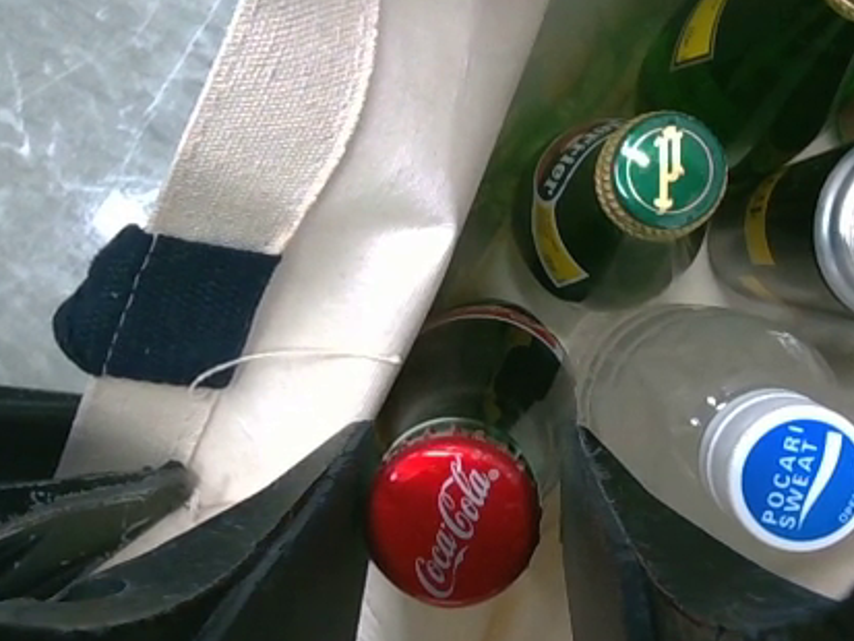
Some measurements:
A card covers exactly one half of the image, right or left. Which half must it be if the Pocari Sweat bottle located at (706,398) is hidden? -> right
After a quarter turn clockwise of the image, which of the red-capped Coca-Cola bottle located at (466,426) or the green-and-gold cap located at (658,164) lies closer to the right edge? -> the green-and-gold cap
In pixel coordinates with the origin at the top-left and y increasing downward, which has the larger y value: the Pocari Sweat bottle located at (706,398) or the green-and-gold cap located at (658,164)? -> the Pocari Sweat bottle
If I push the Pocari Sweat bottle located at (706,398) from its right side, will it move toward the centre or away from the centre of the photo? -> toward the centre
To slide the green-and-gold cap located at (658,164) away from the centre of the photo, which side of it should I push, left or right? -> left
